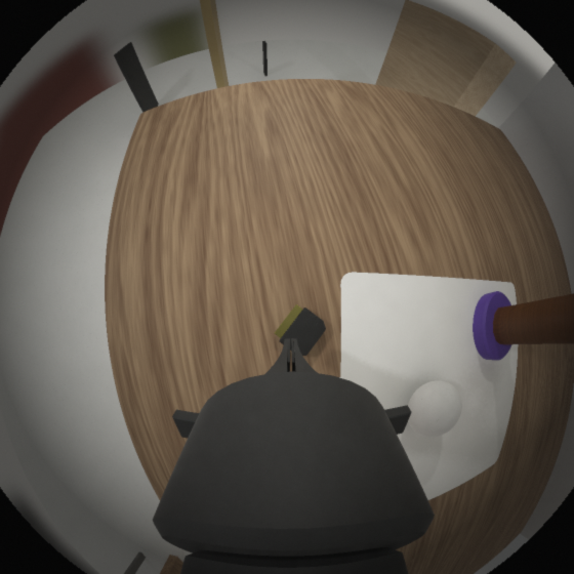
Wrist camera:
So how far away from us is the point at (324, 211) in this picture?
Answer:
In camera coordinates, the point at (324, 211) has a depth of 217 millimetres.
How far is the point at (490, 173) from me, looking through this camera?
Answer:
The image puts the point at (490, 173) at a depth of 258 millimetres.
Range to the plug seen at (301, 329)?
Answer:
From the viewpoint of this photo, the plug seen at (301, 329) is 182 millimetres away.
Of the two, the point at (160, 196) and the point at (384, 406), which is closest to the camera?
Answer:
Of the point at (160, 196) and the point at (384, 406), the lower depth value goes to the point at (384, 406).
